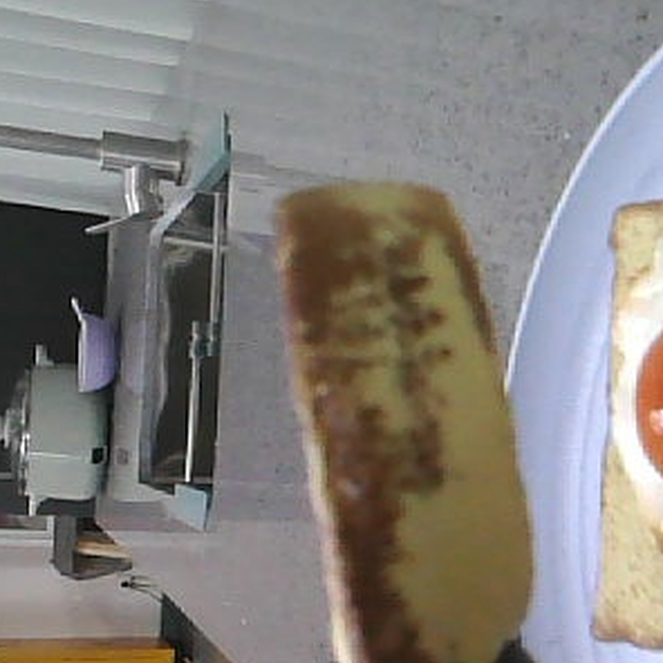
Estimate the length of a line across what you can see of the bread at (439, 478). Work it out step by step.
Real size ≈ 1.9 cm
Endpoints: (312, 498), (516, 467)
Apparent size = √((516 − 312)² + (498 − 467)²) = 206 px
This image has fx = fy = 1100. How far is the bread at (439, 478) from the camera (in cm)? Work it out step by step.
Distance = focal length × real size ÷ apparent size = 1100 × 1.9 ÷ 206 = 10.1 cm
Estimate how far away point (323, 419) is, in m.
0.096
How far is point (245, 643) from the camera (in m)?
0.804
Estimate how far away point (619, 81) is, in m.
0.353
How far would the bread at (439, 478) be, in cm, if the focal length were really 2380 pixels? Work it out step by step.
Distance = focal length × real size ÷ apparent size = 2380 × 1.9 ÷ 206 = 22.0 cm
